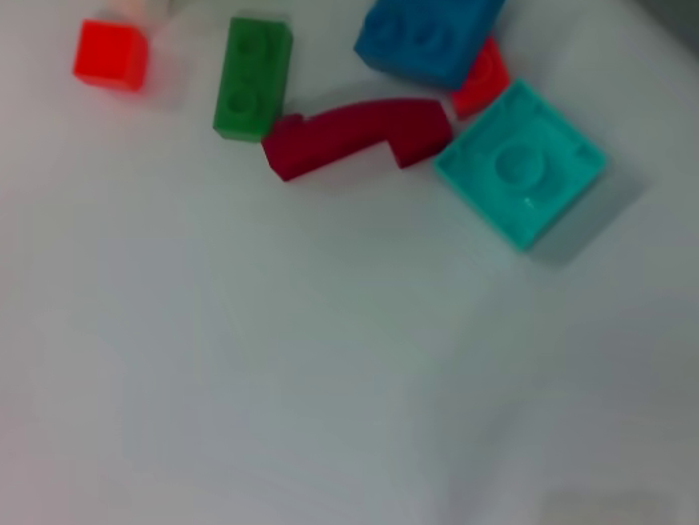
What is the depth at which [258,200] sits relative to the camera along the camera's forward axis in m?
0.226

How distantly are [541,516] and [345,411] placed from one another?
0.186 ft

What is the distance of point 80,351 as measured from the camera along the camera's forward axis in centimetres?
22.7

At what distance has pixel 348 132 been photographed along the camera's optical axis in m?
0.213

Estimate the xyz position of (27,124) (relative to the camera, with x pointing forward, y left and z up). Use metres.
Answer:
(0.238, 0.093, 0.040)

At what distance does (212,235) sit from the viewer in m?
0.227

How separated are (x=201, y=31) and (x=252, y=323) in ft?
0.279

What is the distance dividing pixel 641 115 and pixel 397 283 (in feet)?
0.259

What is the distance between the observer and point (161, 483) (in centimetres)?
21.9

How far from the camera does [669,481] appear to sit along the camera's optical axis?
7.97 inches

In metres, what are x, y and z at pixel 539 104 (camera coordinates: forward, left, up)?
(0.211, -0.050, 0.041)

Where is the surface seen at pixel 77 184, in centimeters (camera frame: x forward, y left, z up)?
(23.3, 7.7, 2.2)

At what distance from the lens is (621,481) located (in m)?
0.204

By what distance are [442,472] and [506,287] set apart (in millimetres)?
52

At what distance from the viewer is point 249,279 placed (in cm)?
22.4

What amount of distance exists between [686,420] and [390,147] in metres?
0.103

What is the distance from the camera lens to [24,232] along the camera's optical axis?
0.234m

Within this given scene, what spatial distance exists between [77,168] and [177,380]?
6.7 cm
